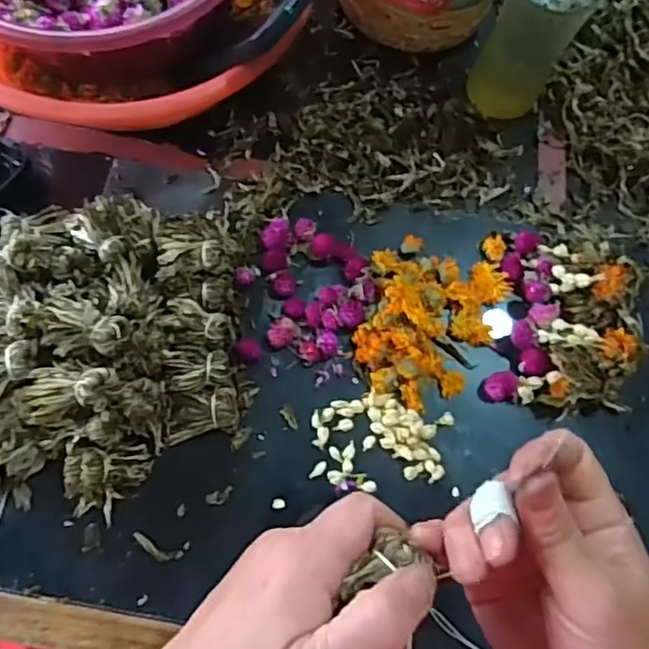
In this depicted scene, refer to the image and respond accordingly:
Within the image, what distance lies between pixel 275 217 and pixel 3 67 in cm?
24.7

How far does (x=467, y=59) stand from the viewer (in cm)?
53.7

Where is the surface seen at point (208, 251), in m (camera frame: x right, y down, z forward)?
(-0.081, -0.051, 0.418)

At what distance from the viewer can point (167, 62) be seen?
0.474 meters

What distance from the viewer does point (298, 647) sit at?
9.42 inches

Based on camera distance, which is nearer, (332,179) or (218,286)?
(218,286)

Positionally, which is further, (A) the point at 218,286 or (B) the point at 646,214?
(B) the point at 646,214

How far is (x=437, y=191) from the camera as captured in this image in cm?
49.0

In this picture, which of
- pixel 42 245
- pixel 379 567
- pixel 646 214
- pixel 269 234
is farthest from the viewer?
pixel 646 214

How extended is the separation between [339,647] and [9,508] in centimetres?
26.8

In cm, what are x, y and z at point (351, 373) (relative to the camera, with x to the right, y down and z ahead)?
(1.8, 3.3, 44.4)

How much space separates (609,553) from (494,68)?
1.202ft

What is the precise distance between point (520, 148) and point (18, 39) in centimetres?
39.1

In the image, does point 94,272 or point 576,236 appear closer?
point 94,272

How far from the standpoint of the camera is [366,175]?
1.567ft

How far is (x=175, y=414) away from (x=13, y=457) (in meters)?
0.102

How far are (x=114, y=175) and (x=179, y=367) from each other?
6.98 inches

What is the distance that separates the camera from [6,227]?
421 mm

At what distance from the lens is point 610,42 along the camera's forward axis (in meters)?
0.509

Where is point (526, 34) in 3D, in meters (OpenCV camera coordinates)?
(0.148, -0.213, 0.434)

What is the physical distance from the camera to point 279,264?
458mm

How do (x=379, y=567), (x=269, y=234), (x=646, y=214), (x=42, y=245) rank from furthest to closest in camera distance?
1. (x=646, y=214)
2. (x=269, y=234)
3. (x=42, y=245)
4. (x=379, y=567)

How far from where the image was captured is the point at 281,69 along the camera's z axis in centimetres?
51.6
